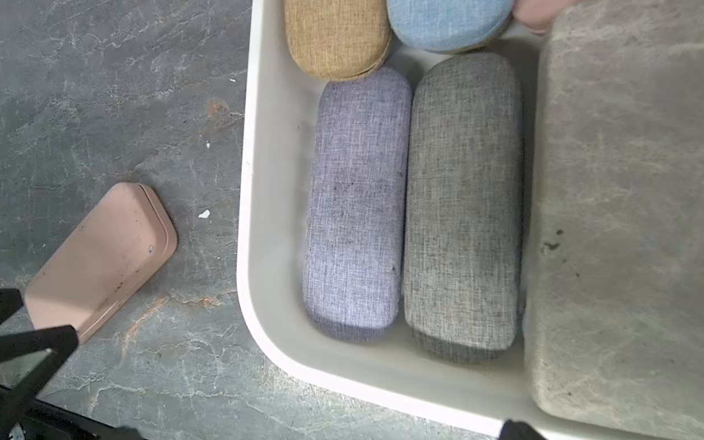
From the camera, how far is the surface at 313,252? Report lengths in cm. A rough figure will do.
roughly 23 cm
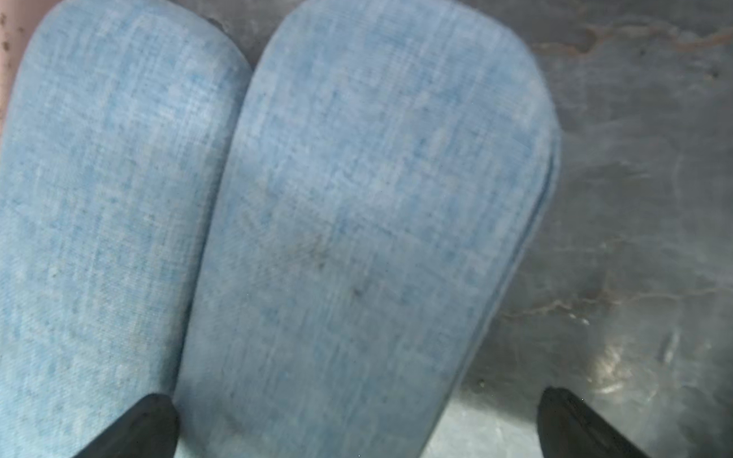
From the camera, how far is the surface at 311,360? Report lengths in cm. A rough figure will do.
roughly 8 cm
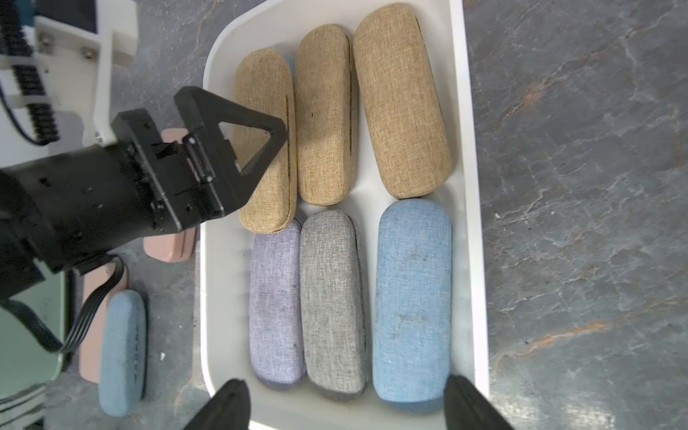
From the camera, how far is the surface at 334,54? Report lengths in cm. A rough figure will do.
roughly 28 cm
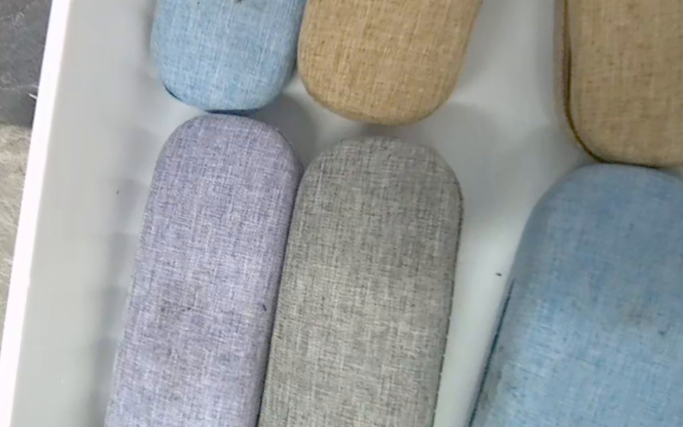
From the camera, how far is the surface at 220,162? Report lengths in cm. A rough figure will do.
roughly 21 cm
